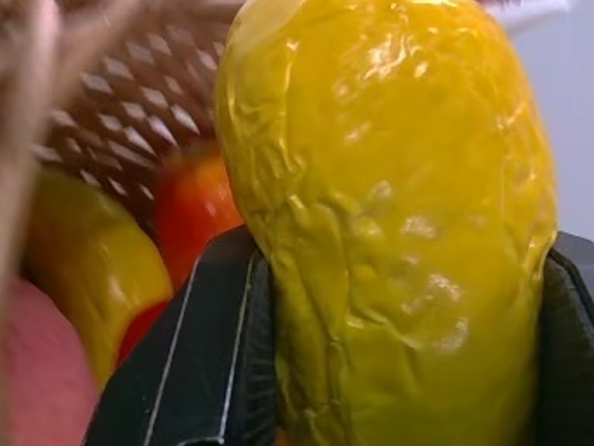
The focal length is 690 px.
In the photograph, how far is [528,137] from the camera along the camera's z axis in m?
0.079

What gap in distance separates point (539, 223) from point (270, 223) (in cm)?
3.1

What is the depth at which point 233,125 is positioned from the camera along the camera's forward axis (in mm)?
83

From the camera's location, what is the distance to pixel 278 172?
0.249 ft

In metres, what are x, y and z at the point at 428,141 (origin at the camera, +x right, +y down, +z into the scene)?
(0.014, -0.009, 0.072)

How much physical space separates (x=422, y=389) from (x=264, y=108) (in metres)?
0.035

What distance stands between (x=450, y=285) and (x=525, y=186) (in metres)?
0.015

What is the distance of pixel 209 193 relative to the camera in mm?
180

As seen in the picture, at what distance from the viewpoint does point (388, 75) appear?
0.244 ft

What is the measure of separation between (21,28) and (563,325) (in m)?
0.088

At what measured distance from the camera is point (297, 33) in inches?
3.08

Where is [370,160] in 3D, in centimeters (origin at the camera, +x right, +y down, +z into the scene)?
(0.8, -0.7, 7.2)

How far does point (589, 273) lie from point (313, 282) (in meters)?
0.029

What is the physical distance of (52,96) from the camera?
104mm

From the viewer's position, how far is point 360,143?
72 millimetres

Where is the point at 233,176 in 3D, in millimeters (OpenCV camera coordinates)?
(-8, -6, 84)

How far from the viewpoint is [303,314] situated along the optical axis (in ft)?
0.243
